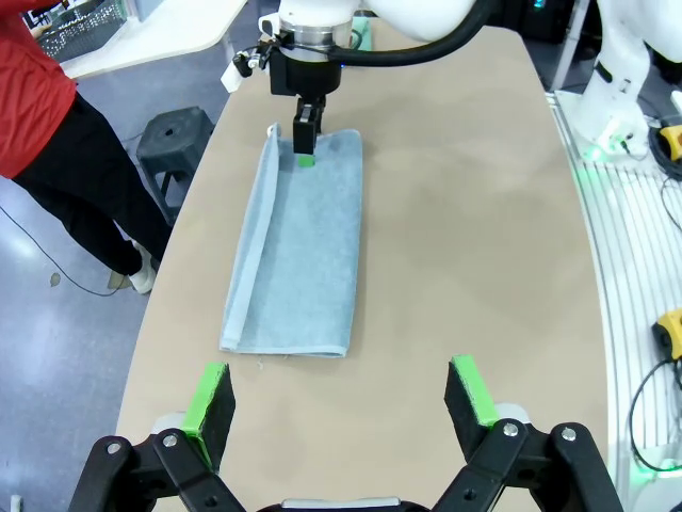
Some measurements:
distance camera the spot at pixel (599,253)
Answer: 60.5 centimeters.
Which sits further from the lens, the spot at pixel (266,390) or the spot at pixel (377,142)?
Answer: The spot at pixel (377,142) is deeper.
Give me the direct distance from the spot at pixel (663,139) to the spot at pixel (377,142).
Answer: 76.9 centimeters
the depth at the spot at pixel (475,205)?
Answer: The camera is 50.9 centimeters from the spot at pixel (475,205).
How far is the spot at pixel (663,139) beyond the spot at pixel (334,166) as seen from the camera?
Answer: 12.3 centimeters behind.
In this picture, how far from the camera is the spot at pixel (467,299)?
Answer: 44.7 centimeters from the camera.
